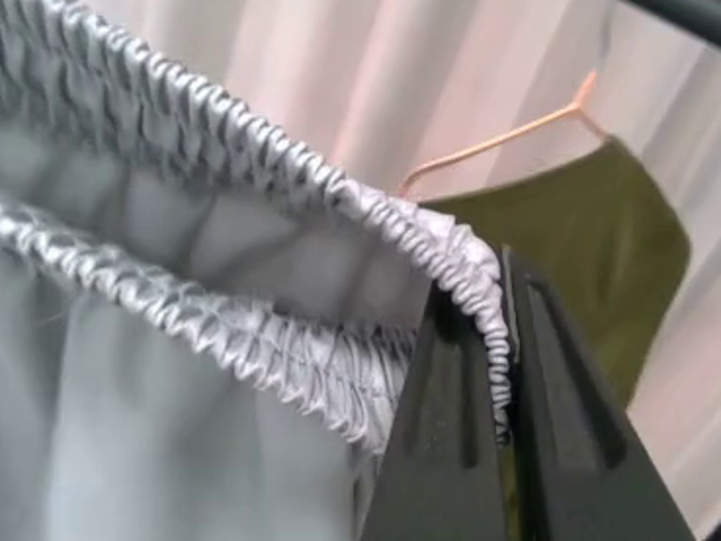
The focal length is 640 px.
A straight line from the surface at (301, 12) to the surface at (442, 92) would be 11.1 inches long.
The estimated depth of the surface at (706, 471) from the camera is 44.4 inches.
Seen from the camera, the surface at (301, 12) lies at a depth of 44.0 inches.
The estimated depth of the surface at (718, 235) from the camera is 38.1 inches.
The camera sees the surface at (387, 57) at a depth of 42.8 inches.
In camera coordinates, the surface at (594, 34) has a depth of 36.8 inches.
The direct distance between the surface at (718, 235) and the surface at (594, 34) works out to 14.8 inches.
